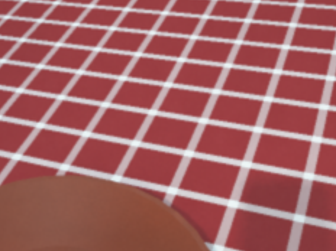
- What's the distance to the surface at x=32, y=213 from the camera position?
- The surface at x=32, y=213 sits about 11.4 in away.
- Now find how far the surface at x=310, y=36 is from the surface at x=149, y=117.
- Around 5.7 in, point to point.
- How far back from the lens is the surface at x=51, y=22?
- About 18.8 in.
- Is the surface at x=310, y=36 set back farther from the camera than the surface at x=149, y=117? Yes or no?
- Yes
